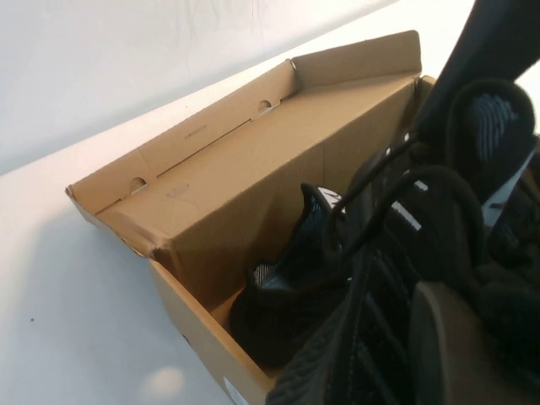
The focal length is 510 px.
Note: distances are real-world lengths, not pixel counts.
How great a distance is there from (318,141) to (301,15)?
0.374 meters

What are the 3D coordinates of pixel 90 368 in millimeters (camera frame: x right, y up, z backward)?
(-162, -142, -473)

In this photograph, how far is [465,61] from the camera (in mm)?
185

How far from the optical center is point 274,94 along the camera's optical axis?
2.184 ft

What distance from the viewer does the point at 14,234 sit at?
0.586 metres

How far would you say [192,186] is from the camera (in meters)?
0.494

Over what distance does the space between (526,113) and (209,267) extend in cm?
32.7

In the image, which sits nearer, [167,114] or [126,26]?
[126,26]

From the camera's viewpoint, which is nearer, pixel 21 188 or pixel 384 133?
pixel 384 133

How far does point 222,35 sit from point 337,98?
23.1cm

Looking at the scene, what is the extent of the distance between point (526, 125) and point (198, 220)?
0.936ft

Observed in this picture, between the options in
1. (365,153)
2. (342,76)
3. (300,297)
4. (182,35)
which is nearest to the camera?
(300,297)

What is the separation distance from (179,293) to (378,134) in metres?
0.269

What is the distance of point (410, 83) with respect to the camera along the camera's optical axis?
49.9 cm

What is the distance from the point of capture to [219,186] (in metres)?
0.459

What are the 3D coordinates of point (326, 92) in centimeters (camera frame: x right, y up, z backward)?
(7.0, 14.4, -60.7)

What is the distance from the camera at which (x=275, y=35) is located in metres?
0.752

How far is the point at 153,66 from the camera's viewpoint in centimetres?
68.0

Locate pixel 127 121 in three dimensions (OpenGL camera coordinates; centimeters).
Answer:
(-19.3, 12.9, -71.2)

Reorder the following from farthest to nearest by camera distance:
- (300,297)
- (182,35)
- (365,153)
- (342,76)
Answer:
(182,35)
(342,76)
(365,153)
(300,297)

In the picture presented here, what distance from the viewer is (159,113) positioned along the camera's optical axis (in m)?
0.706

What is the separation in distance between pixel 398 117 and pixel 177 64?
0.327 metres
